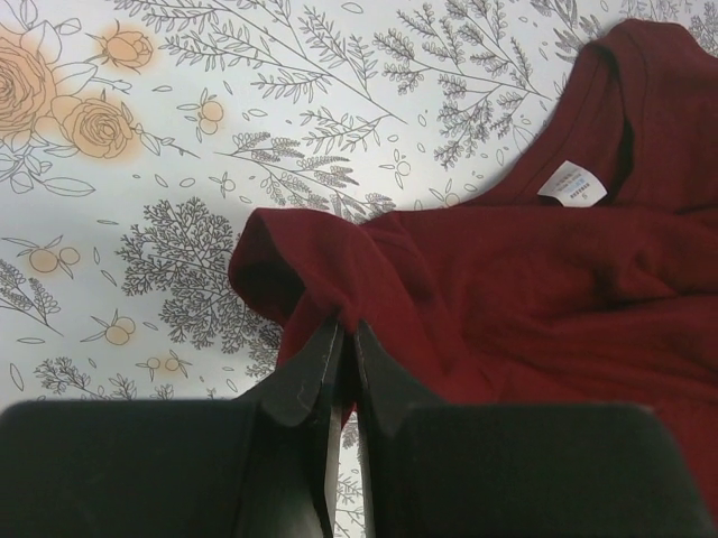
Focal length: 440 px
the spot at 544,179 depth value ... 10.6 inches
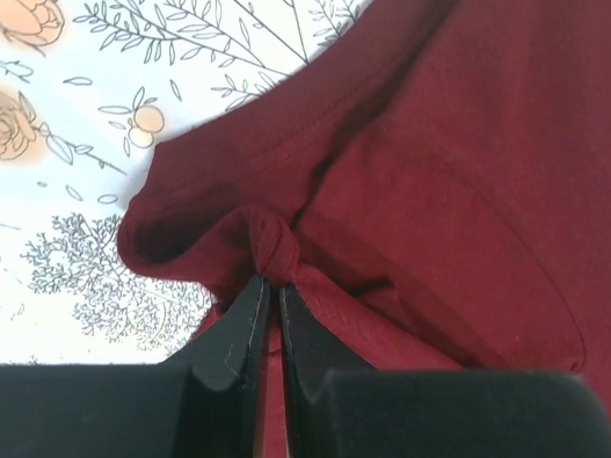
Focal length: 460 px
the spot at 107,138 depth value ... 6.0 inches
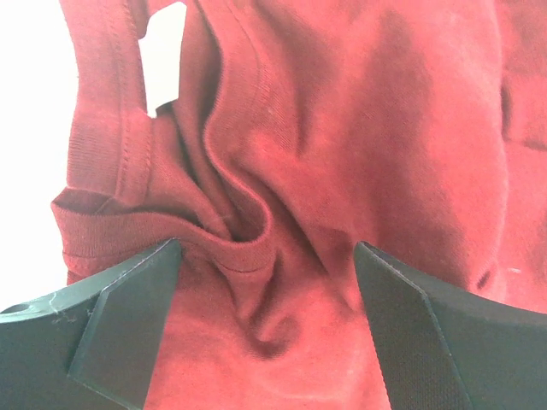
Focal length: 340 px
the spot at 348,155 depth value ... 5.1 inches
